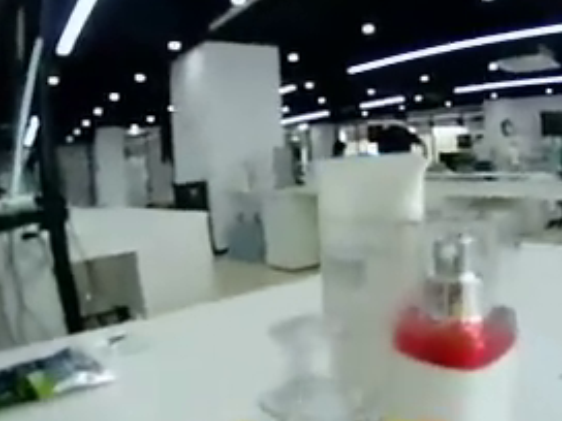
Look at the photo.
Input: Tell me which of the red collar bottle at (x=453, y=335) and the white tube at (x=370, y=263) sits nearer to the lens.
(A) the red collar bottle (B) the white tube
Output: A
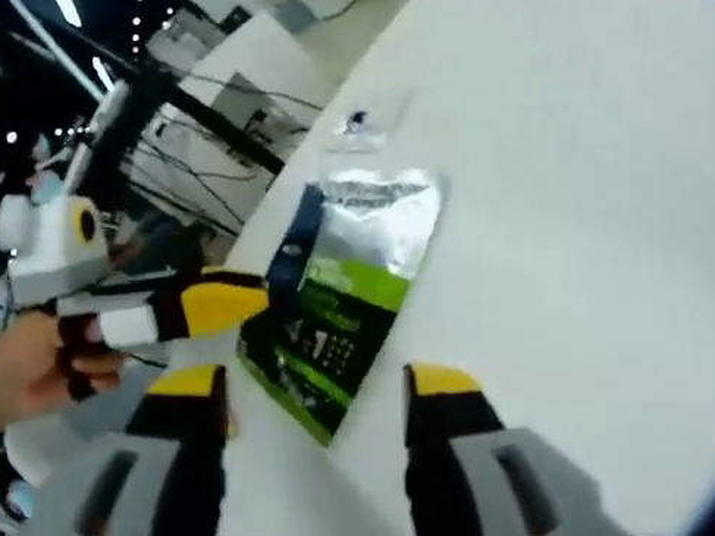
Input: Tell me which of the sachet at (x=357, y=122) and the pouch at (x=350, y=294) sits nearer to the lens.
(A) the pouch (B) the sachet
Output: A
